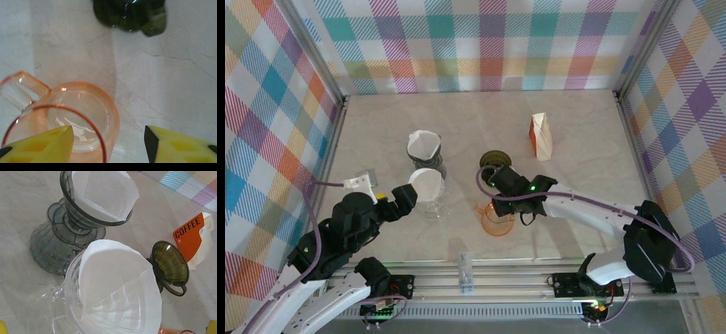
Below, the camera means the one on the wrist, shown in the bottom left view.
Give me the side offset to the white paper coffee filter at pixel (115, 291), measured from the fingertips. Answer: Right by 13 mm
Along the approach axis, how far is the white paper coffee filter at pixel (115, 291) ahead of the jaws? Answer: 130 mm
How far forward, along the gripper's axis, is the grey dripper at pixel (65, 230) from the tips of the jaws? Answer: 212 mm
which way to nudge the arm for the grey dripper at pixel (65, 230), left or right Answer: Left
